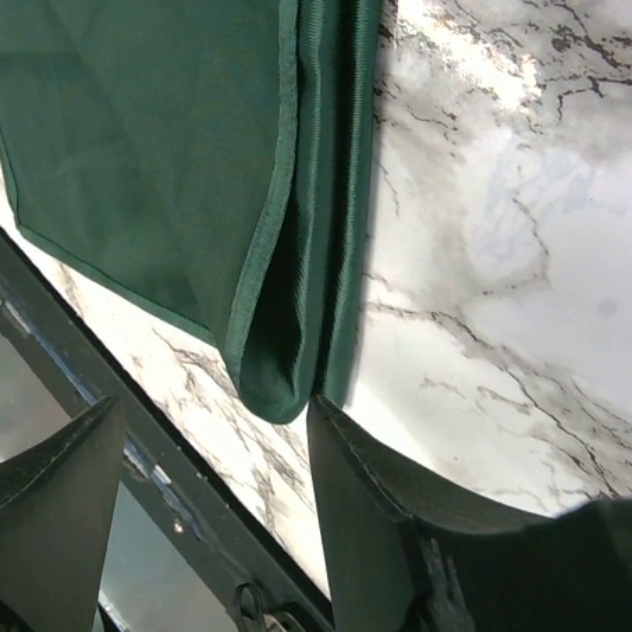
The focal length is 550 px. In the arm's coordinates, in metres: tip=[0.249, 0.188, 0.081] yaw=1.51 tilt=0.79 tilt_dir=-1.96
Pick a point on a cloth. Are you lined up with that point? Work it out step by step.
Cloth: at (184, 142)
Going straight down, the gripper lands at: (343, 315)
Gap right in the image ≈ -0.066 m
Gap up in the image ≈ 0.046 m
Image right, in the arm's axes = (cos(yaw), sin(yaw)) = (cos(1.51), sin(1.51)) = (0.061, 0.998)
Image up, in the arm's axes = (-sin(yaw), cos(yaw)) = (-0.998, 0.061)
Move = gap right × image right + gap up × image up = -0.066 × (0.061, 0.998) + 0.046 × (-0.998, 0.061) = (-0.050, -0.063) m
New position = tip + move = (0.249, 0.188) + (-0.050, -0.063) = (0.199, 0.125) m
Distance to move = √((-0.050)² + (-0.063)²) = 0.080 m
Lined up (within 0.02 m)? 0.080 ≥ 0.02, so no
